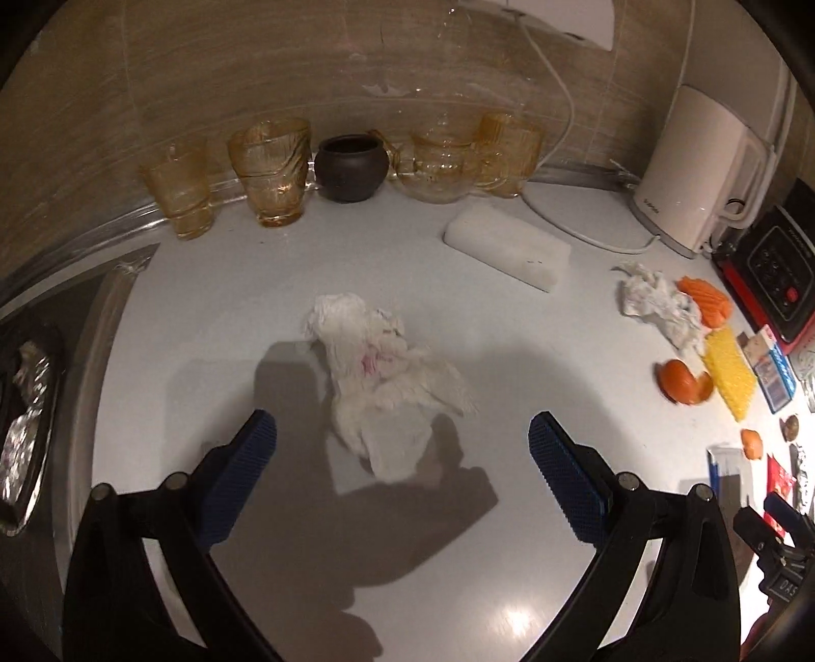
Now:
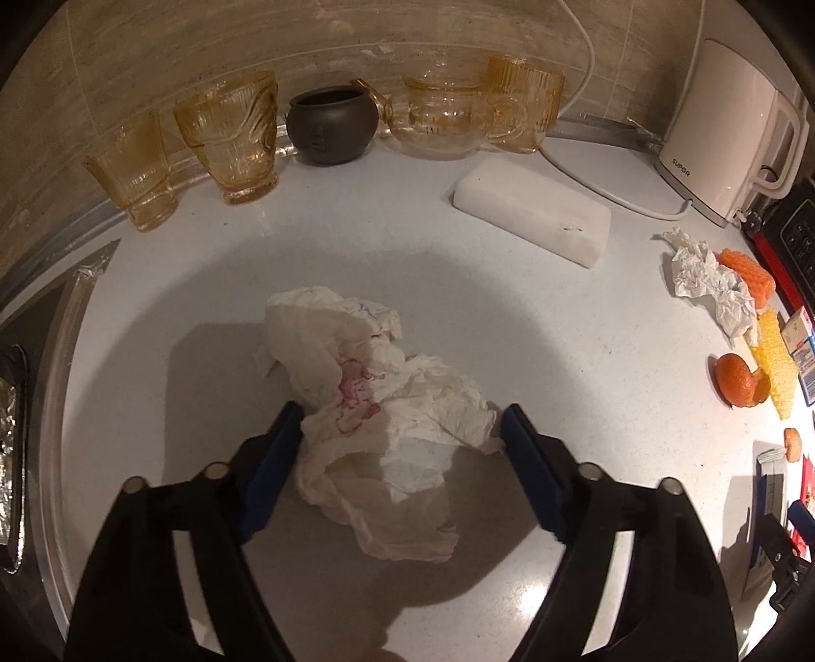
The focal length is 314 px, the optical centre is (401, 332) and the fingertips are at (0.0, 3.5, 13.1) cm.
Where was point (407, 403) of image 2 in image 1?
[407, 377]
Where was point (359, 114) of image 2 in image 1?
[374, 163]
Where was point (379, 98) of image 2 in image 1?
[390, 147]
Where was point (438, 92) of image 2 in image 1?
[438, 148]
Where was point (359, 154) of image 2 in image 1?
[371, 194]
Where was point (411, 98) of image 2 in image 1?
[416, 150]
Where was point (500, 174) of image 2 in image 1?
[482, 218]
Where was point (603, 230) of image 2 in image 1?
[562, 263]
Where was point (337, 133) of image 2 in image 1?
[356, 177]
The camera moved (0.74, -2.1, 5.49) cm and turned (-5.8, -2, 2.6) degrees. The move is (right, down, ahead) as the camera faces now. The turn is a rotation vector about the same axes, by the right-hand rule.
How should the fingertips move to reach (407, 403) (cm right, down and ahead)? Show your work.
Match in image 1: (407, 377)
Lens distortion: small
With the camera's turn undone = (407, 377) rotated by (5.8, 2, -2.6) degrees = (419, 344)
Disparity in y = 344 - 403 = -59 px
Pixels from centre = 344 - 332 = 12 px
Depth = (focal length × move down - pixels from centre × move ahead) / disparity = (314 × (-2.1) - 12 × 5.49) / (-59) = (-659.4 - 65.88) / (-59) = -725.28 / (-59) = 12.3 cm
Right of the camera = (x - centre x) × depth / focal length = (407 - 401) × 12.3 / 314 = 0.2 cm
Down from the camera = (y - centre y) × depth / focal length = (403 - 332) × 12.3 / 314 = 2.8 cm
Offset = (right, down, depth) - fingertips = (0.2, 2.8, 12.3) - (0.0, 3.5, 13.1) = (0.2, -0.7, -0.8) cm
Between the fingers? yes
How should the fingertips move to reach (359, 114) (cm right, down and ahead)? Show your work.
Match in image 1: (374, 163)
Lens distortion: too large to triangulate
Estimated depth ≈ 19.5 cm
Right of the camera ≈ -3.2 cm
Down from the camera ≈ -16.5 cm
Offset = (right, down, depth) - fingertips = (-3.2, -16.5, 19.5) - (0.0, 3.5, 13.1) = (-3.2, -20.0, 6.4) cm
Between the fingers? no
